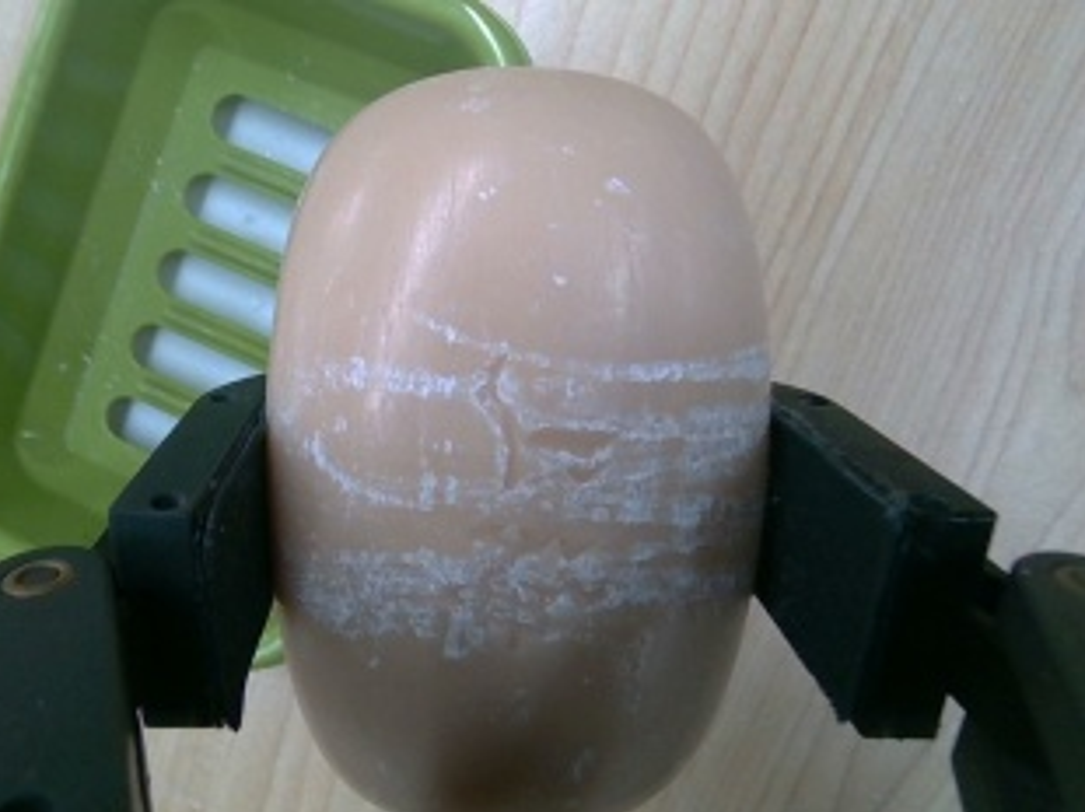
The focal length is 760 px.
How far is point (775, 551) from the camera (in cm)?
7.9
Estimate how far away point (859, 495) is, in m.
0.07
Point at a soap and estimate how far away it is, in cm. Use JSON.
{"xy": [519, 376], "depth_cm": 6.4}
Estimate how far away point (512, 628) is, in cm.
6.7
